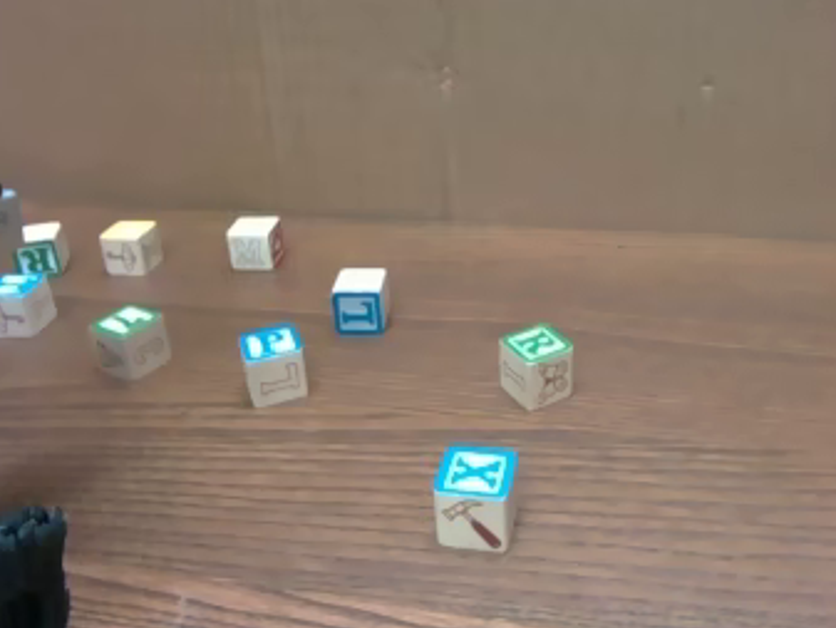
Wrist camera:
<question>Any idea how wide the cream cube at pixel 475,485 is?
Options: 0.6in | 1.3in</question>
<answer>1.3in</answer>
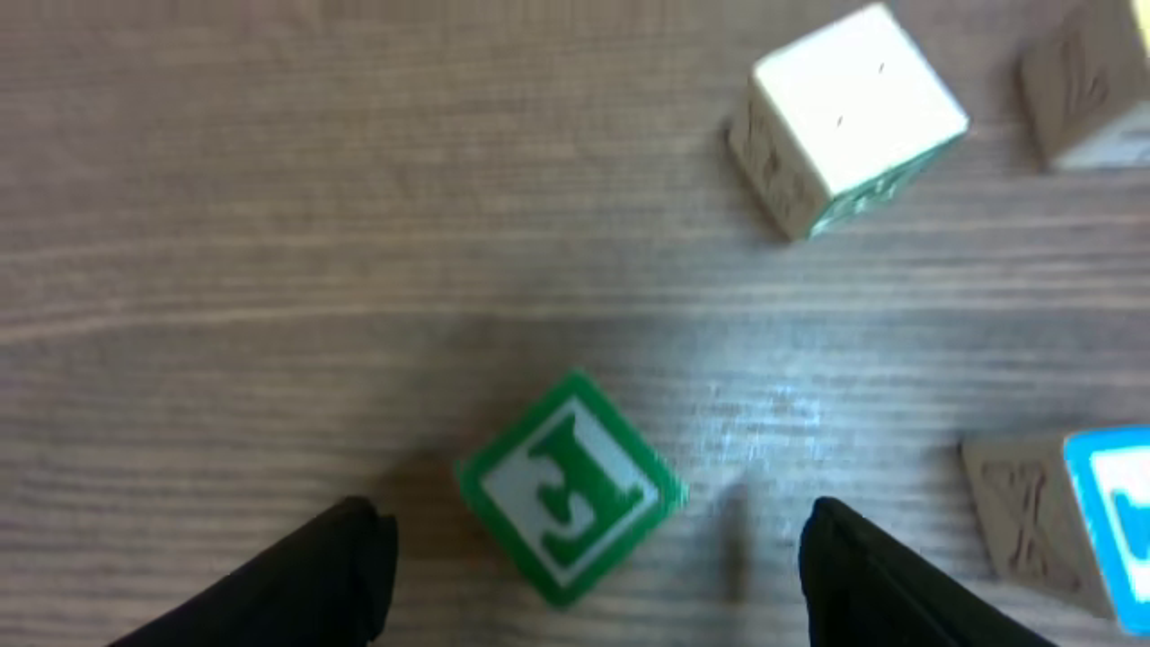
<question>Any idea how wide the green-faced cube at pixel 568,486 is?
Options: 1.2in | 0.6in</question>
<answer>1.2in</answer>
